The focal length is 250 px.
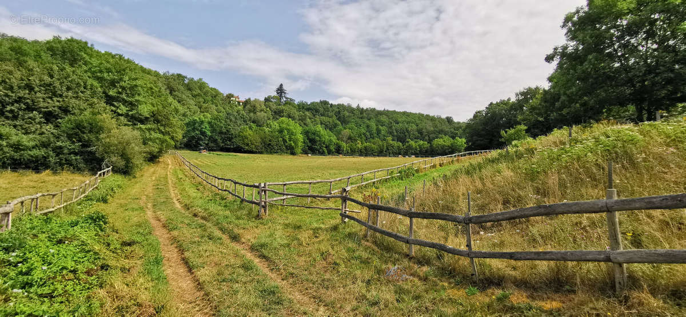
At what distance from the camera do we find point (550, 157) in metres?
7.70

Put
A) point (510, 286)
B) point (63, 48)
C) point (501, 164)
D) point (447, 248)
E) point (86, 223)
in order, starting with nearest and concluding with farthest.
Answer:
point (510, 286) → point (447, 248) → point (86, 223) → point (501, 164) → point (63, 48)

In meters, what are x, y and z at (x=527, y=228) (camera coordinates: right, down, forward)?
(3.96, 1.51, 5.29)

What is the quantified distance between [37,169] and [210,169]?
638 inches

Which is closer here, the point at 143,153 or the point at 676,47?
the point at 676,47

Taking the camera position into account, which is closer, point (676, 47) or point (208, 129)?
point (676, 47)

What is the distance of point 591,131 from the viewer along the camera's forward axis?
9.08m

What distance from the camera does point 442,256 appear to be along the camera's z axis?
529 centimetres

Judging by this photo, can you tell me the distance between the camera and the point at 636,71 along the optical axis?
40.8 feet

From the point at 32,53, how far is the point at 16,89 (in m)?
10.0

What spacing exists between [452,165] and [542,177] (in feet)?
55.9

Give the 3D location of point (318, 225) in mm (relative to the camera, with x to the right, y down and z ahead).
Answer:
(-844, 2324, 8547)

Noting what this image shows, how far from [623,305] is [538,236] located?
6.71 ft

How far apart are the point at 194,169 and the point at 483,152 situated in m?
34.8

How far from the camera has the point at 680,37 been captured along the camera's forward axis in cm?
1180

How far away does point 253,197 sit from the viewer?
11.7m

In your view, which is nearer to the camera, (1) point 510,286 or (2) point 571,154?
(1) point 510,286

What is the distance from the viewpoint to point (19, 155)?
19.5 metres

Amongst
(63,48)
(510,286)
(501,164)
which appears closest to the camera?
(510,286)

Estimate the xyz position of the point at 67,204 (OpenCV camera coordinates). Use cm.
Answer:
(-1257, 211, 1121)

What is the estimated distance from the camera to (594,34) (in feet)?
46.1

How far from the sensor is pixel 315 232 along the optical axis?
778 centimetres

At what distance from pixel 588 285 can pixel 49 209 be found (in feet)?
51.5
